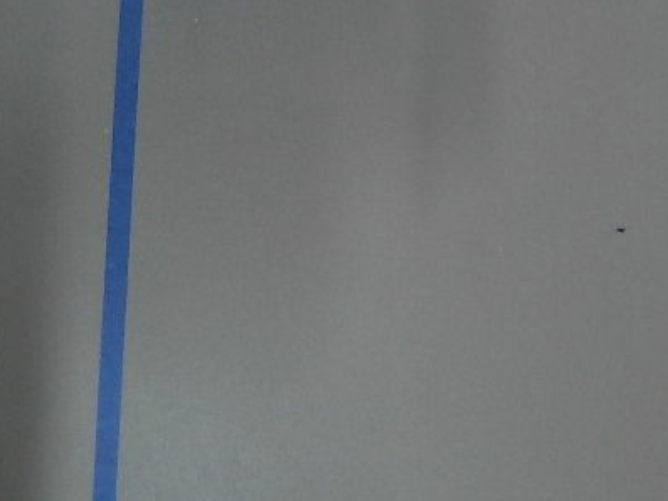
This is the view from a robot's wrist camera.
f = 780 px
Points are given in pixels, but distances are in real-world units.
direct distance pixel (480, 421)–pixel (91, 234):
196 mm
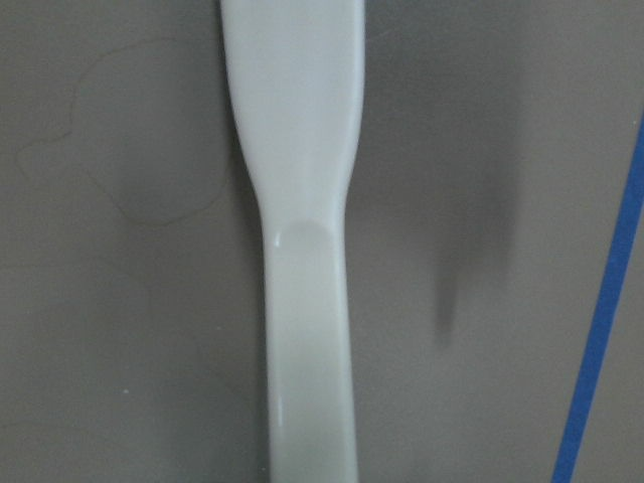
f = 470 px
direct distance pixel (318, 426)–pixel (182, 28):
148 mm
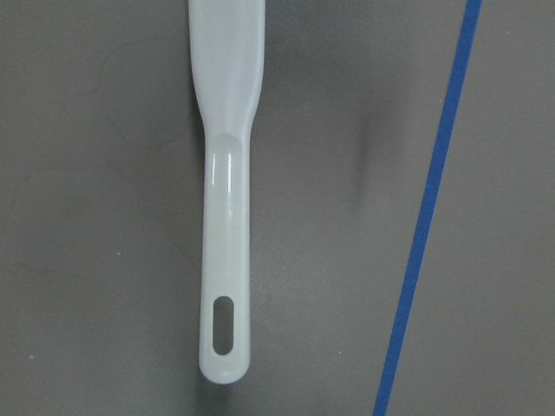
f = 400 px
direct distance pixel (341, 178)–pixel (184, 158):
106 mm
